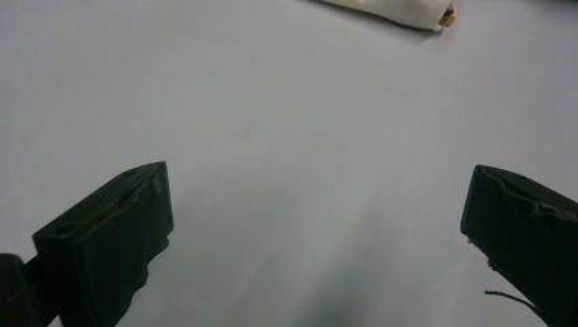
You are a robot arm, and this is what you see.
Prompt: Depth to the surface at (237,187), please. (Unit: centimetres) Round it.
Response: It's about 16 cm away.

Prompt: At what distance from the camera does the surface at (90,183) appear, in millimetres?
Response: Depth: 159 mm.

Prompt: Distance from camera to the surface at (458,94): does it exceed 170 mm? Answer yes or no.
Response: yes

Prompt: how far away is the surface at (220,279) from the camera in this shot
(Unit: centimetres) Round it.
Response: 13 cm or so.

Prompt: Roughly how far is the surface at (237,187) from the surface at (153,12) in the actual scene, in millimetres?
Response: It's about 201 mm.

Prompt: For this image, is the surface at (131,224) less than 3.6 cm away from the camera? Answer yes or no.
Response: no

